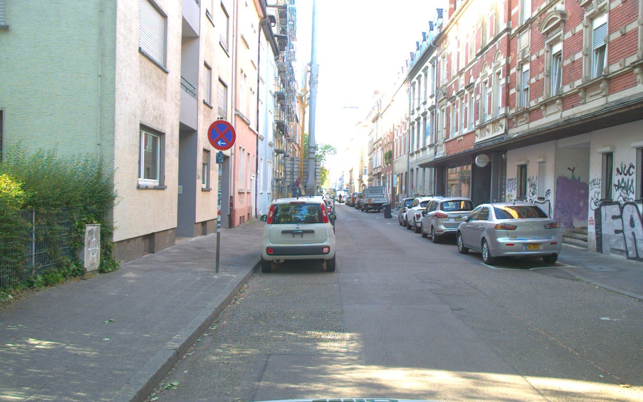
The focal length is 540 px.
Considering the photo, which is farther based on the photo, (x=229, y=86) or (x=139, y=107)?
(x=229, y=86)

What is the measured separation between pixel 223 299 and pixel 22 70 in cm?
594

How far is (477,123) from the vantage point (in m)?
28.0

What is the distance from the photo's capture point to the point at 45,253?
8048 millimetres

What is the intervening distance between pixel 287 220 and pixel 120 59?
4.45 m

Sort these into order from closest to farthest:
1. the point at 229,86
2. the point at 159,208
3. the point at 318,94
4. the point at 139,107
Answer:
1. the point at 139,107
2. the point at 159,208
3. the point at 229,86
4. the point at 318,94

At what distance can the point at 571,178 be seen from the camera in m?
18.6

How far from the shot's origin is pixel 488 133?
26.0m

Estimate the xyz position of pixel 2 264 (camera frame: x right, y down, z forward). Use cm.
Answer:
(-429, 84, 716)

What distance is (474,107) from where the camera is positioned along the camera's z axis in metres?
29.2

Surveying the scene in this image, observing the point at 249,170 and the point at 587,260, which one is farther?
the point at 249,170

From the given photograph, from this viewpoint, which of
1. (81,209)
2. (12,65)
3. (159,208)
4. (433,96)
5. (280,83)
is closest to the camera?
(81,209)

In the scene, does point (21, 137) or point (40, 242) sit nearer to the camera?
point (40, 242)

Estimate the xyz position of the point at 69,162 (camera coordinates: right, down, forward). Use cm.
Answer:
(-480, -63, 1010)

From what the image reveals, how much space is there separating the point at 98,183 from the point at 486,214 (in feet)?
31.7

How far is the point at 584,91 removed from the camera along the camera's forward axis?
16.6 metres

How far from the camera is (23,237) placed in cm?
737

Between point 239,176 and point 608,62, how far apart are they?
51.6ft

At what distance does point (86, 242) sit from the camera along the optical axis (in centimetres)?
901

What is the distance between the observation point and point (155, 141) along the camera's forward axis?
1351cm

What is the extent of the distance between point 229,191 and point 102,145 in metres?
13.1

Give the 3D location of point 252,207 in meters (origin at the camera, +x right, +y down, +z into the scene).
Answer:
(-4.11, 0.50, 29.88)

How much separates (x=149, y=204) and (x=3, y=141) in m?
3.12
